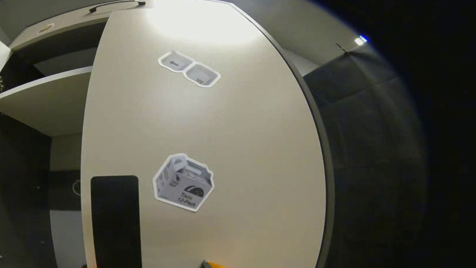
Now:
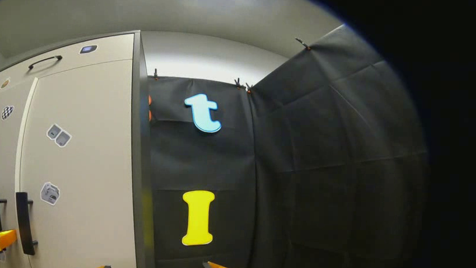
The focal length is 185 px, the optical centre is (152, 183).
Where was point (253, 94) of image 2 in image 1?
hidden
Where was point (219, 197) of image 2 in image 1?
hidden
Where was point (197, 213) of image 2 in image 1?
hidden
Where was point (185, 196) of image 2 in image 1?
hidden
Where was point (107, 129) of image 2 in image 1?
[273, 81]
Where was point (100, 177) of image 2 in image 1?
[286, 151]
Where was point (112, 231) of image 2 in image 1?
[298, 245]
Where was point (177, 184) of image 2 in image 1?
hidden
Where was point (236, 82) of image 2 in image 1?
hidden
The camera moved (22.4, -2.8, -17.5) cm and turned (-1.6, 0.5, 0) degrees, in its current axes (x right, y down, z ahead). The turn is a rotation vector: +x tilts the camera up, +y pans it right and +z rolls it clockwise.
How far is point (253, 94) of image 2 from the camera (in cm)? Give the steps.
Match in image 1: hidden, so can't triangulate
Estimated depth: about 89.1 cm
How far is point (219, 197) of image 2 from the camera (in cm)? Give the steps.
Match in image 1: hidden, so can't triangulate
Estimated depth: about 89.4 cm
